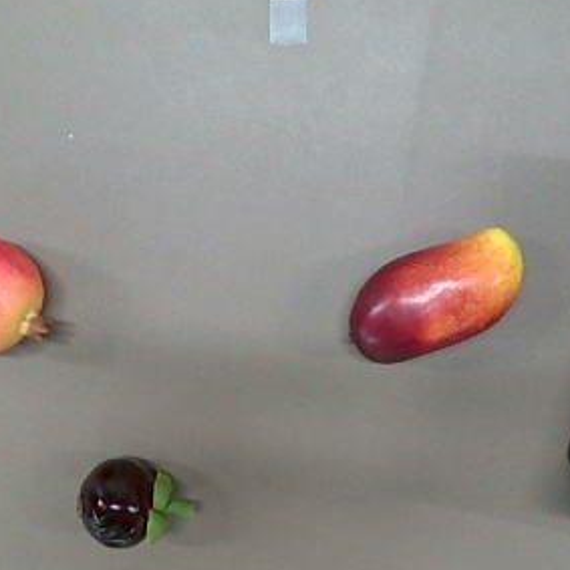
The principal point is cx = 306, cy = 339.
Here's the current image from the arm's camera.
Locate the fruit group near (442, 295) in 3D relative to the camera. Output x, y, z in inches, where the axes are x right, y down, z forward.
(3.3, -1.1, 19.0)
